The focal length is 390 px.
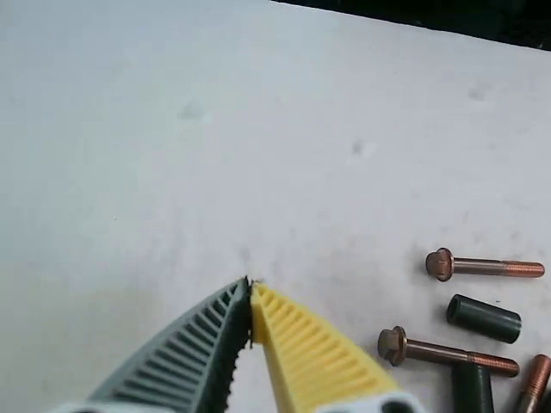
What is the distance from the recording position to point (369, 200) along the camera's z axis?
28.3cm

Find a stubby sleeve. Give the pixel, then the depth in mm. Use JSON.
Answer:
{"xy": [484, 317], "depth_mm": 220}

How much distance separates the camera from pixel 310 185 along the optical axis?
0.290m

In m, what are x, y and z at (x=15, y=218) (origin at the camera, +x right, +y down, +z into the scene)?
(-0.177, 0.007, 0.263)

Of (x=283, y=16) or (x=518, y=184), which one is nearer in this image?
(x=518, y=184)

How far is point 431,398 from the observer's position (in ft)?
0.674

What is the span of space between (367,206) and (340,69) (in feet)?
0.539

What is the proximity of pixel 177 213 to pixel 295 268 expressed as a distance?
0.089m

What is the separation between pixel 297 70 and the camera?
0.374 meters

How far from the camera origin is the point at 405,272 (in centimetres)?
24.9

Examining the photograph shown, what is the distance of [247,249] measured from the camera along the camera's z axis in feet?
0.832

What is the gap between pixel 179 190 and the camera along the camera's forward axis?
0.912 ft

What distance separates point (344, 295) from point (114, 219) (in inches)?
6.26

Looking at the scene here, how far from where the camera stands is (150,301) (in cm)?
22.7

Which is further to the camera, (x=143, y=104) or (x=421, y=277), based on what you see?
(x=143, y=104)

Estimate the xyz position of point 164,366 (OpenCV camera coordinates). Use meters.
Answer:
(-0.025, 0.035, 0.087)

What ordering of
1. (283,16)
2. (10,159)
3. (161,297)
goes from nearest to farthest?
(161,297), (10,159), (283,16)

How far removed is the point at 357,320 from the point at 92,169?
0.717 ft
